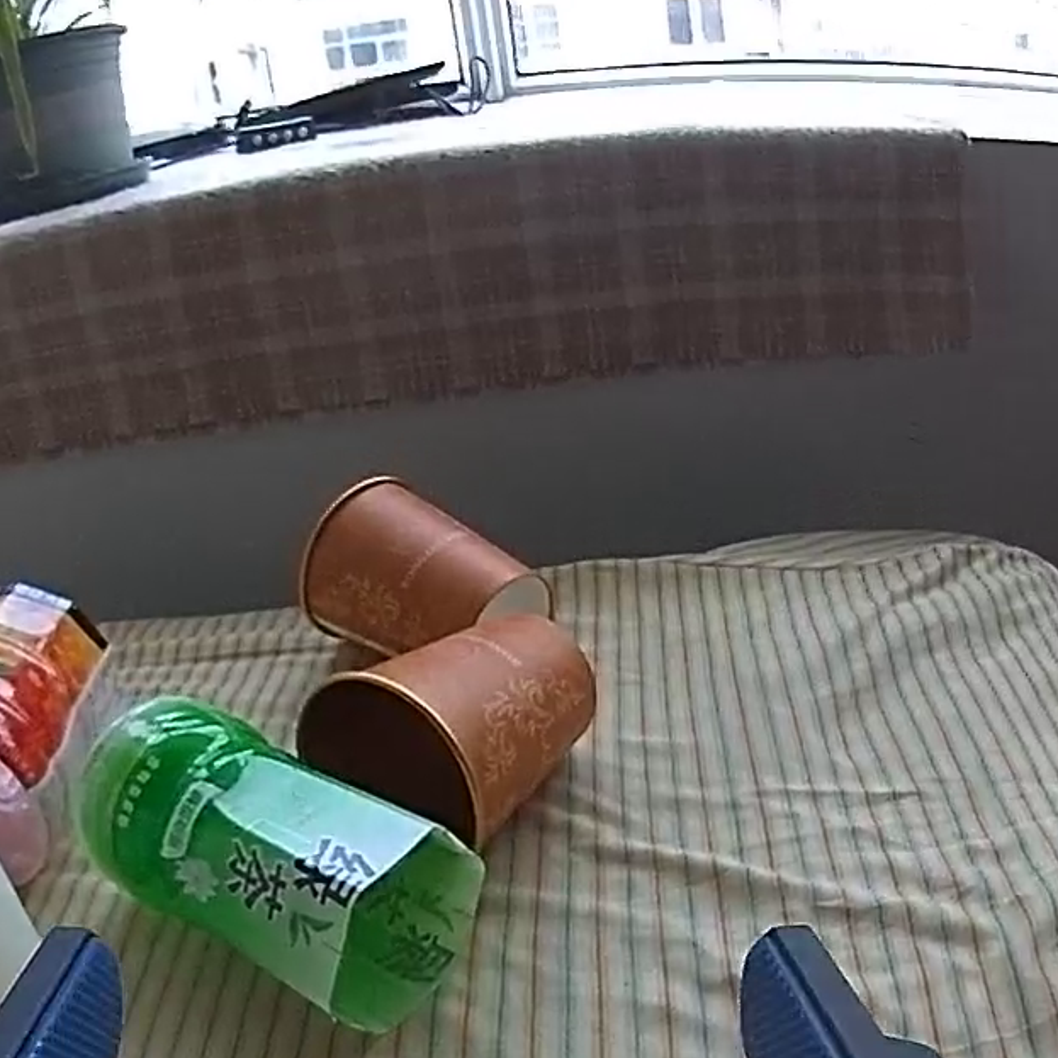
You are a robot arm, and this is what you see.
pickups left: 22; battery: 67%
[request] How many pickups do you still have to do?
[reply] 22 pickups
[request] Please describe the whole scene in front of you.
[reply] Several items are lying on a cloth-covered surface against a grey wall, with my blue-tipped gripper at the bottom of the view. Above them, a fringed cloth hangs from a bright windowsill that holds a potted plant and some dark objects. Buildings are faintly visible outside.
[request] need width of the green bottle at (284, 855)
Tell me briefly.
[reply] 0.055 m wide.
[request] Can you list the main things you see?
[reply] I see two brown paper cups, a green bottle, part of a red and orange bottle or package, a striped cloth, a plaid fringed cloth, a potted plant and a window.
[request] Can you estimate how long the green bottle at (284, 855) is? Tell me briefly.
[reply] Around 0.128 m, longest side.
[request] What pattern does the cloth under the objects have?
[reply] The cloth has thin, coloured stripes on a pale background.
